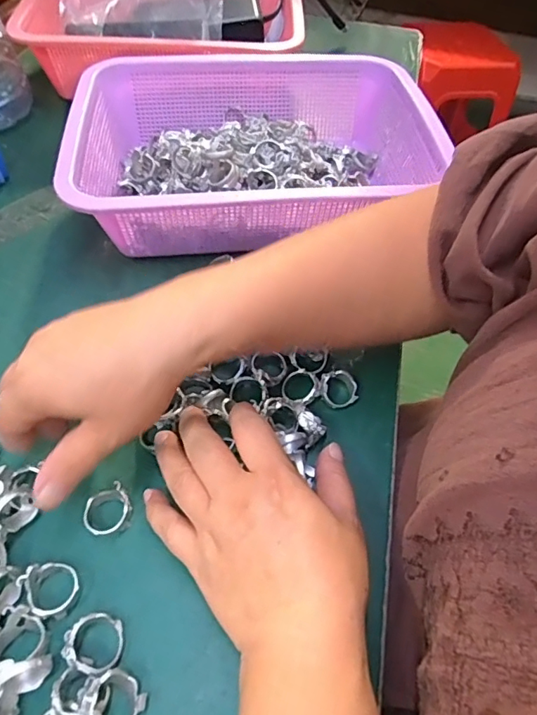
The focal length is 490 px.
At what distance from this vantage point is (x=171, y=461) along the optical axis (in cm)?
27.1

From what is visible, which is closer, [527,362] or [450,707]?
[450,707]

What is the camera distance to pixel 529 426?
7.40 inches

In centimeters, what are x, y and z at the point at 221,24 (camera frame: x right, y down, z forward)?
(-5.1, -36.3, 50.9)

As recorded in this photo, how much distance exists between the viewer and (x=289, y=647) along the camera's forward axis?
208mm

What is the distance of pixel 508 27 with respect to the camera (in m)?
1.752

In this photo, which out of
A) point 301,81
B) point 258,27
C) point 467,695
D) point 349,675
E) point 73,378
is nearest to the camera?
point 467,695

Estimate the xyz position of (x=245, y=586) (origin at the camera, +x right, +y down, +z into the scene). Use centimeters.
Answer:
(-1.0, 10.1, 22.4)

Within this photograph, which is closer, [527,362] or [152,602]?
[527,362]

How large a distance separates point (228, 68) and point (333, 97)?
10.9cm

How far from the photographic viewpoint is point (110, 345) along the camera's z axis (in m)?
0.226

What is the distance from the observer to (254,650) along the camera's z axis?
21.3 centimetres

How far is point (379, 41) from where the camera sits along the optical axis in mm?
652

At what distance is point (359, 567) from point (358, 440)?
100 mm

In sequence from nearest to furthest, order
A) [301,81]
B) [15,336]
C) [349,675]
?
[349,675] → [15,336] → [301,81]

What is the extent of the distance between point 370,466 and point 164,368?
153mm

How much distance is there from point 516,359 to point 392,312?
7.9cm

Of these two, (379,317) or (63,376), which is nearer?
(63,376)

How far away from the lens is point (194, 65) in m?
0.447

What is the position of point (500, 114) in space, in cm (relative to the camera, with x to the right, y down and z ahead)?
(66.6, -70.3, 135.7)

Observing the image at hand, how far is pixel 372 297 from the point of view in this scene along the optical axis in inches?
10.58

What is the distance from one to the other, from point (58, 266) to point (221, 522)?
266 mm

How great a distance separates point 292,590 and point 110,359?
0.130 metres
